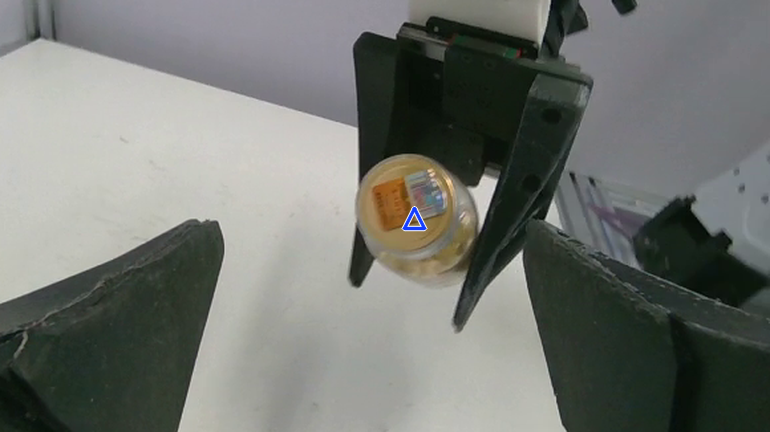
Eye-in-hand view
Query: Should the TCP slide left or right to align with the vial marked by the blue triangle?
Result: right
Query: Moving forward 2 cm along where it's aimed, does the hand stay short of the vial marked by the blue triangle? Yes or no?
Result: yes
